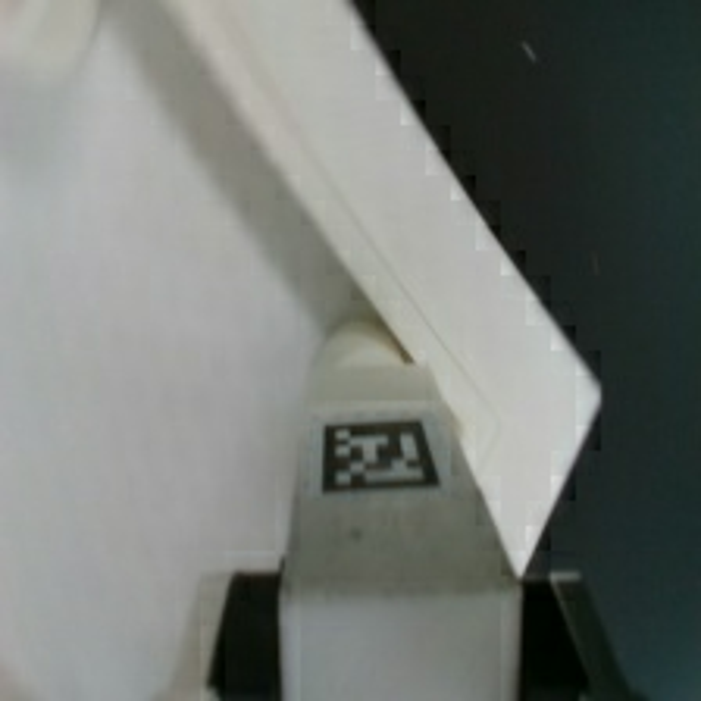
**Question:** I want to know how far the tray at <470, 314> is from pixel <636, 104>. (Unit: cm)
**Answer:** Just about 7.4 cm.

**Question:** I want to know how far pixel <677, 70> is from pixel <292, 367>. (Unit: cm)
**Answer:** Just about 13.1 cm.

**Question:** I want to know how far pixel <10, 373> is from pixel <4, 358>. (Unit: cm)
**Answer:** Just about 0.3 cm.

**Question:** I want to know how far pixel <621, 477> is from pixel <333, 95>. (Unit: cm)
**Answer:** Just about 12.1 cm.

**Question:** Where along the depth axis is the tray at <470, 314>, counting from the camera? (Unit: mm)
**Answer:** 128 mm.

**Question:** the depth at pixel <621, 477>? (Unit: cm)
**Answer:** 16.7 cm from the camera.

